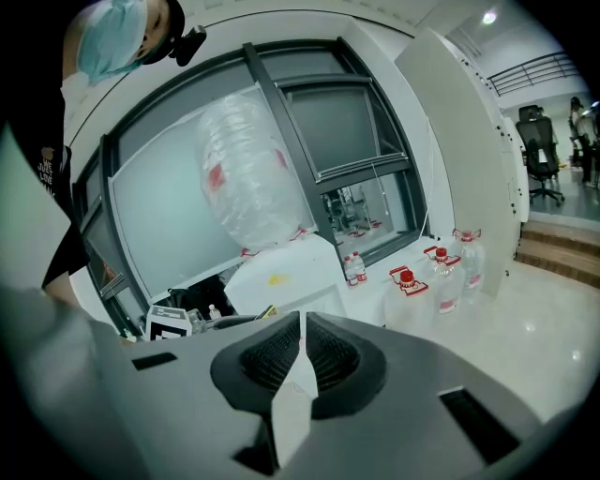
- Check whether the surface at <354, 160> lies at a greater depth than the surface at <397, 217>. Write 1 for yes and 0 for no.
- 0
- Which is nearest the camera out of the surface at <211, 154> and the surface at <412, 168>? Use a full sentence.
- Of the surface at <211, 154> and the surface at <412, 168>, the one in front from the camera's view is the surface at <211, 154>.
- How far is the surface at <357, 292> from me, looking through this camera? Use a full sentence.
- In camera coordinates, the surface at <357, 292> has a depth of 817 mm.
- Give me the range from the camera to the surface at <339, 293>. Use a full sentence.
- The z-distance from the camera to the surface at <339, 293> is 376 mm.
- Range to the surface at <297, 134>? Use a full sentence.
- Looking through the camera, the surface at <297, 134> is about 797 mm away.
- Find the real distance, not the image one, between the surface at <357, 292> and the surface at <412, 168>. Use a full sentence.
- The distance of the surface at <357, 292> from the surface at <412, 168> is about 1128 mm.
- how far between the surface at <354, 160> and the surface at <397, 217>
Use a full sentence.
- In the real scene, the surface at <354, 160> and the surface at <397, 217> are separated by 812 mm, point to point.
